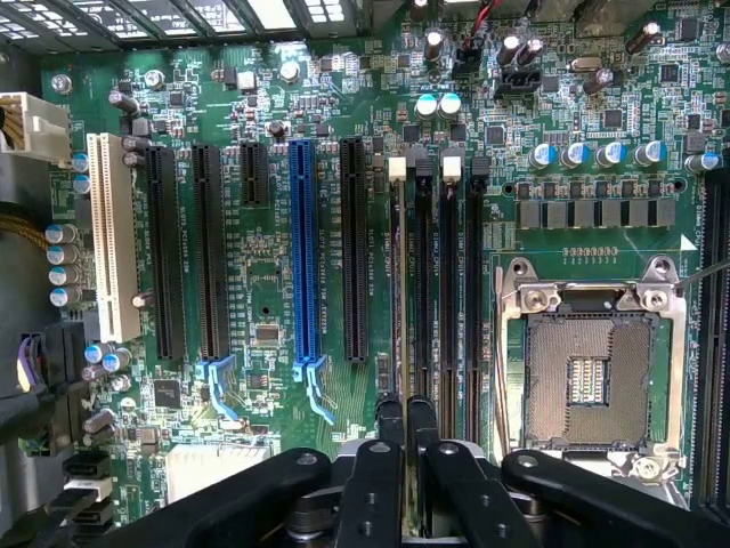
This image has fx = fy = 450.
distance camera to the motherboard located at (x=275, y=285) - 19.4cm
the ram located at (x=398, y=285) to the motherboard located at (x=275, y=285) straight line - 5.3cm
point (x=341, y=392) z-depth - 19.5cm
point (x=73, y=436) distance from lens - 19.5cm
